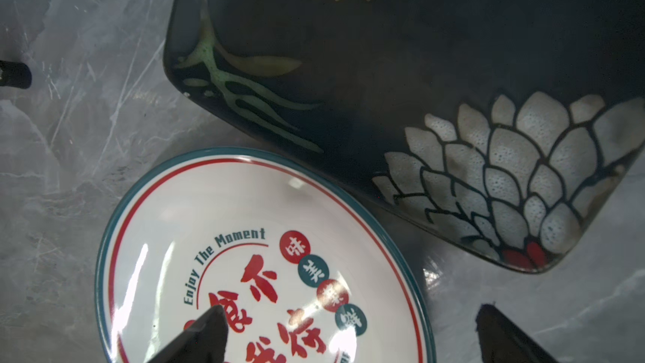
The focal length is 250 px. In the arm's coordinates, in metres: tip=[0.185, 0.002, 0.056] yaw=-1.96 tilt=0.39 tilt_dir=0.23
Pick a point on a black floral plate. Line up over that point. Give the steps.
Black floral plate: at (473, 85)
Spot straight below the gripper: (365, 268)
Offset right in the picture ≈ 0.046 m
Offset up in the picture ≈ 0.083 m
Picture right, in the arm's axes = (cos(yaw), sin(yaw)) = (cos(-1.96), sin(-1.96)) = (-0.379, -0.925)
Picture up, in the arm's axes = (-sin(yaw), cos(yaw)) = (0.925, -0.379)
Move = offset right * picture right + offset up * picture up = 0.046 * (-0.379, -0.925) + 0.083 * (0.925, -0.379) = (0.059, -0.074) m
New position = tip + move = (0.185, 0.002) + (0.059, -0.074) = (0.244, -0.072) m
Distance to move = sqrt(0.059^2 + (-0.074)^2) = 0.095 m
Lined up already (within 0.02 m)? 0.095 >= 0.02, so no
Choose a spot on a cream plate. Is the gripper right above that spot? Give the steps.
Cream plate: at (231, 229)
Spot straight below the gripper: (365, 268)
Offset right in the picture ≈ -0.081 m
Offset up in the picture ≈ 0.011 m
Picture right, in the arm's axes = (cos(yaw), sin(yaw)) = (cos(-1.96), sin(-1.96)) = (-0.379, -0.925)
Picture up, in the arm's axes = (-sin(yaw), cos(yaw)) = (0.925, -0.379)
Move = offset right * picture right + offset up * picture up = -0.081 * (-0.379, -0.925) + 0.011 * (0.925, -0.379) = (0.041, 0.071) m
New position = tip + move = (0.185, 0.002) + (0.041, 0.071) = (0.226, 0.073) m
Distance to move = sqrt(0.041^2 + 0.071^2) = 0.082 m
Lined up (within 0.02 m)? 0.082 >= 0.02, so no
